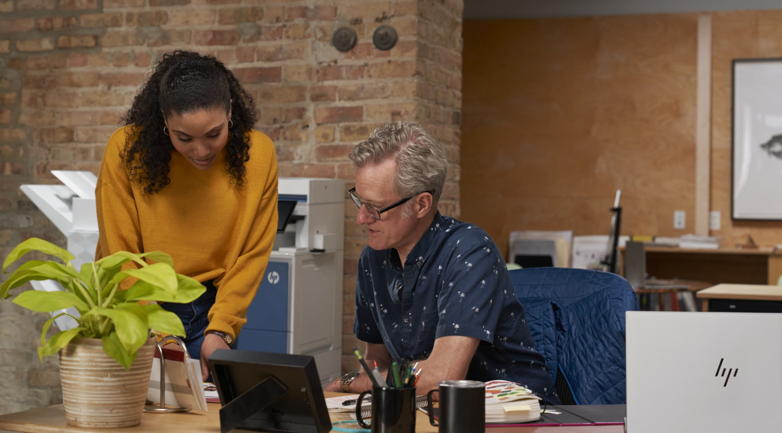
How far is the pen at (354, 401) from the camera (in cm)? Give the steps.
Edge pixels: (341, 403), (371, 399)
True size parallel to the image plane ≈ 5.4 cm
Size in pixels = sqrt((371 - 341)^2 + (403 - 399)^2) = 30 px
Focal length ≈ 780 px
Distance = focal length * true size / size in pixels = 780 * 5.4 / 30 = 140.4 cm
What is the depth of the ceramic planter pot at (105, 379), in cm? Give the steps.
Edge pixels: (59, 368), (151, 368)
True size parallel to the image plane ≈ 14.0 cm
Size in pixels = 151 - 59 = 92 px
Distance = focal length * true size / size in pixels = 780 * 14.0 / 92 = 118.7 cm
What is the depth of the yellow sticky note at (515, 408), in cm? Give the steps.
Edge pixels: (503, 409), (530, 408)
True size parallel to the image plane ≈ 4.6 cm
Size in pixels = sqrt((530 - 503)^2 + (409 - 408)^2) = 27 px
Distance = focal length * true size / size in pixels = 780 * 4.6 / 27 = 132.9 cm
